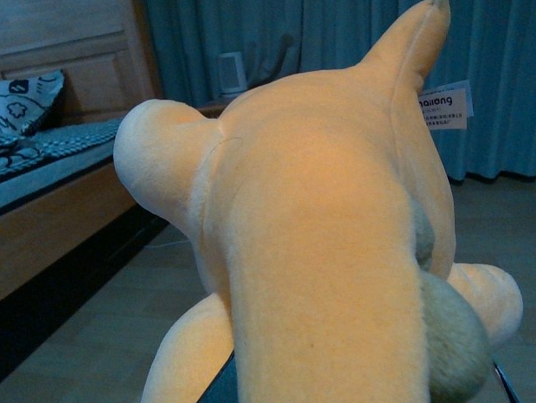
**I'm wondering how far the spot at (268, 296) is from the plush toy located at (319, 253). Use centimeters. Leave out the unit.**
1.2

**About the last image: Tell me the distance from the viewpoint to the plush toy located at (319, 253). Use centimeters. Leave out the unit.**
6.0

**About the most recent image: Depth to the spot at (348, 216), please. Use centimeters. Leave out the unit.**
6.2

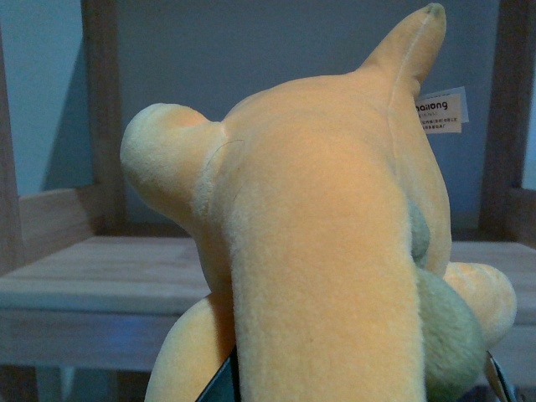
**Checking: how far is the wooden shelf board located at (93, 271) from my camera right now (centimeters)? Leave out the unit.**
35.0

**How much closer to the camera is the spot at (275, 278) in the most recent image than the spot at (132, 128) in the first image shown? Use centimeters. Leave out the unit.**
6.5

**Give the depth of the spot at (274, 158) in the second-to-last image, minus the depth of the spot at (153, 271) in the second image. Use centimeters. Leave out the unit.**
-27.8

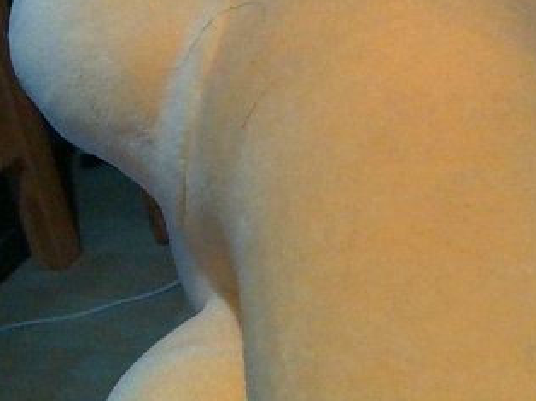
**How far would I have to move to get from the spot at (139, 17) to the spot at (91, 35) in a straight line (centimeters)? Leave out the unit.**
1.0

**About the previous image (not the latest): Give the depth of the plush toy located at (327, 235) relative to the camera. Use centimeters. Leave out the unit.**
6.3

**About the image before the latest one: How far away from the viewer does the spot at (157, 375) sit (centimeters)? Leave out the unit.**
10.1

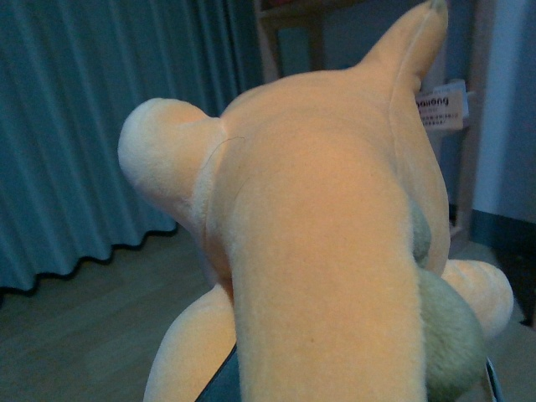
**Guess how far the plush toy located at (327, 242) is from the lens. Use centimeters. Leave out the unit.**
6.1

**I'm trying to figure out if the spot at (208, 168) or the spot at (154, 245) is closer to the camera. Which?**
spot at (208, 168)

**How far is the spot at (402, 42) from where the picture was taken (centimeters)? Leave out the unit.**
16.5

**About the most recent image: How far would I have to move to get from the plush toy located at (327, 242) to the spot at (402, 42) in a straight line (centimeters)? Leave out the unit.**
14.7

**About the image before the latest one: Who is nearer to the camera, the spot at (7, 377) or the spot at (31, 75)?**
spot at (31, 75)

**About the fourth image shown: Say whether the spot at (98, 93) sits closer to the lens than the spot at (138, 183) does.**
No.

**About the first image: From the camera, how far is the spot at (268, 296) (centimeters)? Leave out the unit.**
6.1

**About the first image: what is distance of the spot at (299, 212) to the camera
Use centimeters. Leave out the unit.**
6.3

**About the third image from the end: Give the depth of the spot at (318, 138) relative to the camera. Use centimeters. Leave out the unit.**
7.9

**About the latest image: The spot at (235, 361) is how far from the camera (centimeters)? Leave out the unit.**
6.3

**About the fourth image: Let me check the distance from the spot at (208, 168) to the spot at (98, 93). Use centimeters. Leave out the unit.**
117.5

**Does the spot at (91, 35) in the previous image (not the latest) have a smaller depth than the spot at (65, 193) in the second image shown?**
Yes.

